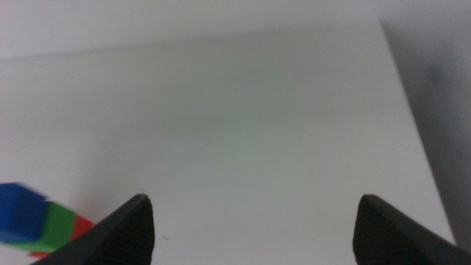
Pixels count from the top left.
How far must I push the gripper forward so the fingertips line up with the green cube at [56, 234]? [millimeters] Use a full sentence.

Along the tool axis, the green cube at [56, 234] sits beyond the tool tip by 217 millimeters.

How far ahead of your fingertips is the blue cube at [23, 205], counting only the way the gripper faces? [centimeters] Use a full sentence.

In the gripper's forward direction, the gap from the tips to the blue cube at [23, 205] measures 19.9 centimeters.

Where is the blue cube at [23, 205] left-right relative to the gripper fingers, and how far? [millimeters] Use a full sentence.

The left-right offset of the blue cube at [23, 205] with respect to the end effector is 228 millimeters left.

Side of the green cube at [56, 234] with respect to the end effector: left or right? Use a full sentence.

For alignment with the green cube at [56, 234], the direction of travel is left.

